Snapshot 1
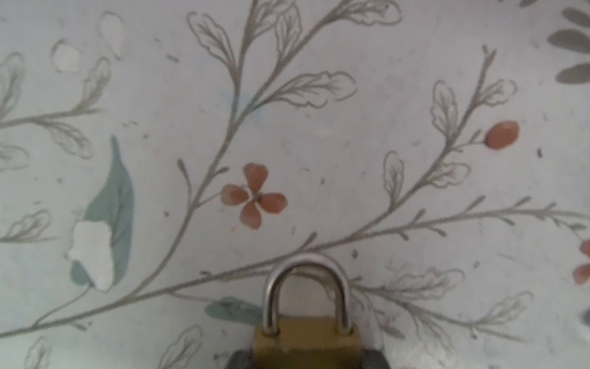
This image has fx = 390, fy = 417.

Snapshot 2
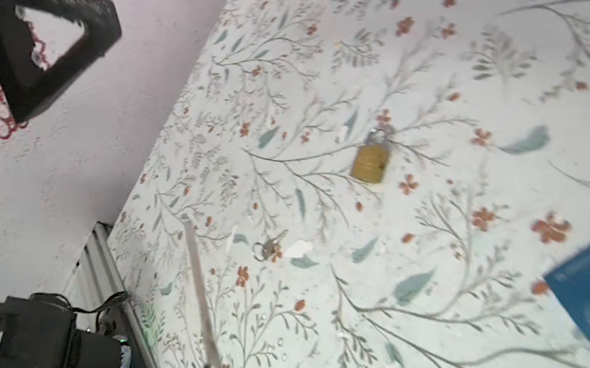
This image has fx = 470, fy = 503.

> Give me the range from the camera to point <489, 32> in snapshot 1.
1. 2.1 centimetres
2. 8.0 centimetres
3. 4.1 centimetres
2.
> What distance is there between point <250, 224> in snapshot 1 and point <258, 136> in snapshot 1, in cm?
2.0 centimetres
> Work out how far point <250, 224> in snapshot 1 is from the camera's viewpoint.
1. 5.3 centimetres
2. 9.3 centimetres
2.
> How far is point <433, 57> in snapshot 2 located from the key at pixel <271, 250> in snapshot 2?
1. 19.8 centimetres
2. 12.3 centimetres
1.
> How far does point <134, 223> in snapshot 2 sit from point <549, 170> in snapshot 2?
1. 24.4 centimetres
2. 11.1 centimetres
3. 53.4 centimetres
3.
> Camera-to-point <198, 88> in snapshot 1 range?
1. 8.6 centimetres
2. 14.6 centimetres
1.
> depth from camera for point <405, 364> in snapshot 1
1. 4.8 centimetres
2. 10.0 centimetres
2.
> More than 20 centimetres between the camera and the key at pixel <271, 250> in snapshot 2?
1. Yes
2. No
1.
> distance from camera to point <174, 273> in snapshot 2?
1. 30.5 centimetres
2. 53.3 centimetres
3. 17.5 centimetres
2.
